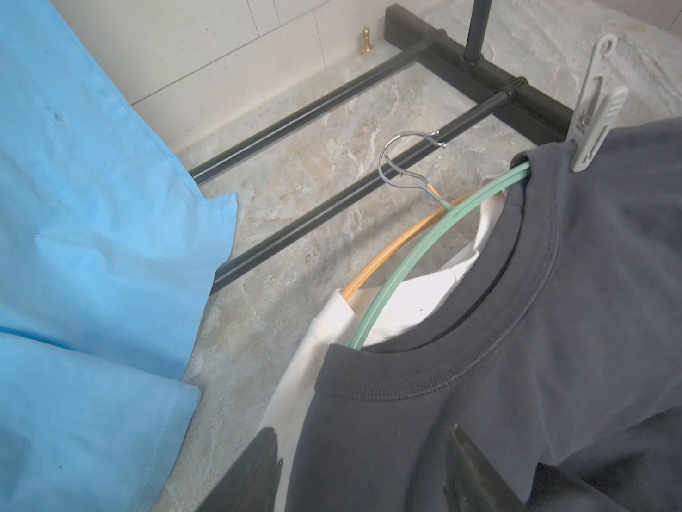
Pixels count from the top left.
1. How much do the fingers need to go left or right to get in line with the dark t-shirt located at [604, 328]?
13.0 cm to the right
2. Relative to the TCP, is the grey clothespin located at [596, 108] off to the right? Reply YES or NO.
YES
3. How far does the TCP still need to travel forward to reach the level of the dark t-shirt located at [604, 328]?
approx. 7.1 cm
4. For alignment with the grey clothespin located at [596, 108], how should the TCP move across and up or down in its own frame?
14.8 cm to the right, 8.0 cm up
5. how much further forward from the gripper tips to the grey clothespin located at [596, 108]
approx. 15.4 cm
